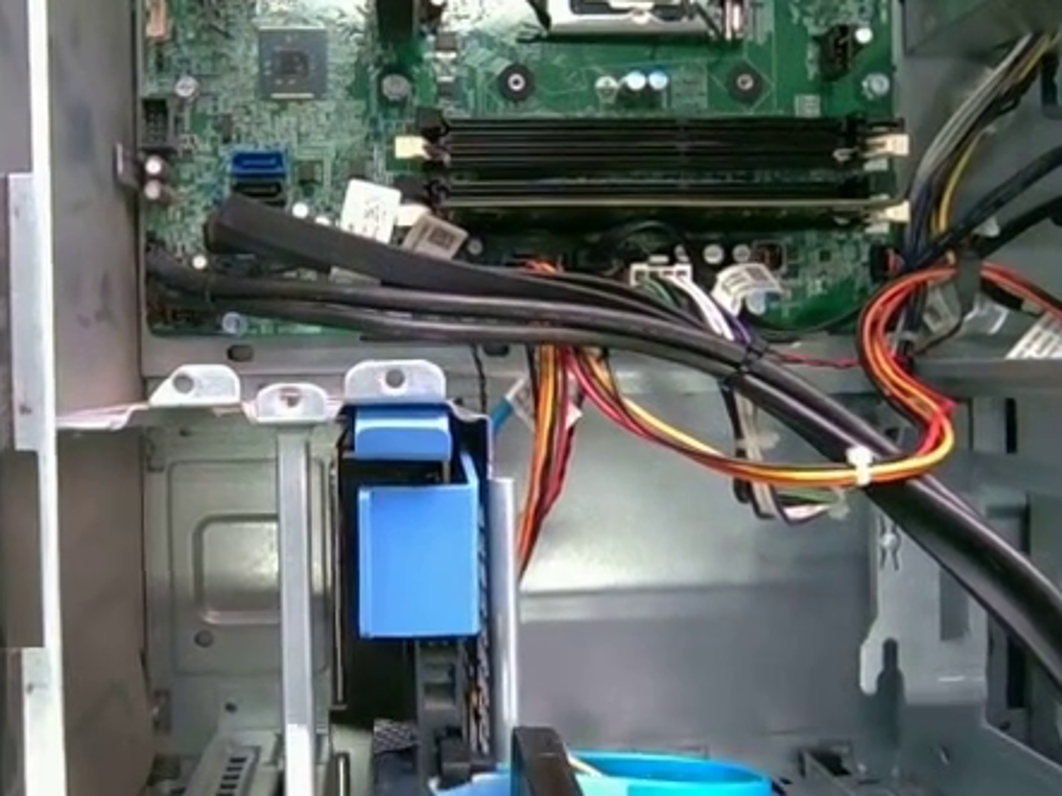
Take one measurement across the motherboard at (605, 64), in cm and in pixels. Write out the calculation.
Real size ~ 24.4 cm
Edges: (140, 64), (892, 64)
Apparent size = 892 - 140 = 752 px
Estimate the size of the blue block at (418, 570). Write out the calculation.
Real size ~ 2.6 cm
Edges: (418, 487), (418, 636)
Apparent size = 636 - 487 = 149 px
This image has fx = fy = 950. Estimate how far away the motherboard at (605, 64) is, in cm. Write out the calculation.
Depth = focal length * real size / apparent size = 950 * 24.4 / 752 = 30.8 cm
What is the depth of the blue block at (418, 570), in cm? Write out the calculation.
Depth = focal length * real size / apparent size = 950 * 2.6 / 149 = 16.6 cm
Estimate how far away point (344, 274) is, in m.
0.240
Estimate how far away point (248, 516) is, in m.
0.315
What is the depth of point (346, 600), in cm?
16.7
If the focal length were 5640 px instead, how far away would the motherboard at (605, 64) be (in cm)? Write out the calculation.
Depth = focal length * real size / apparent size = 5640 * 24.4 / 752 = 183.0 cm
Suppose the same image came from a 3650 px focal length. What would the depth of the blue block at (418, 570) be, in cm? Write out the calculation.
Depth = focal length * real size / apparent size = 3650 * 2.6 / 149 = 63.7 cm
